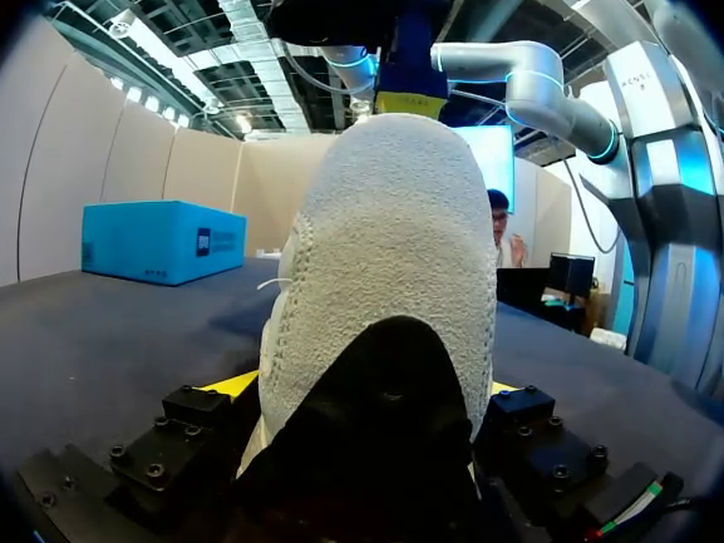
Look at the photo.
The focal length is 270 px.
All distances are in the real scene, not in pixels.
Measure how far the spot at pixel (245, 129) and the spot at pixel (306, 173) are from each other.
About 4.084 meters, straight-line.
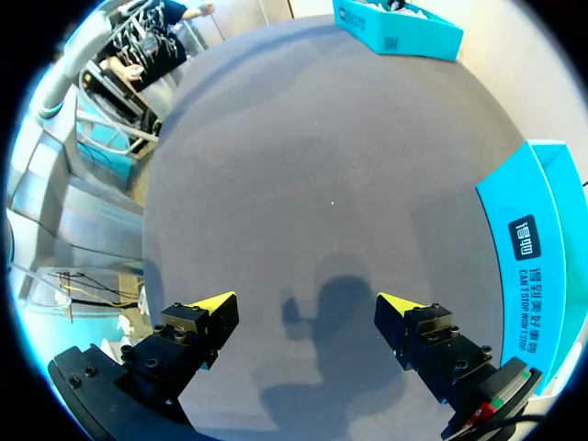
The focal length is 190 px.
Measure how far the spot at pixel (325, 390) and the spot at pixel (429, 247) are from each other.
About 0.243 meters, straight-line.
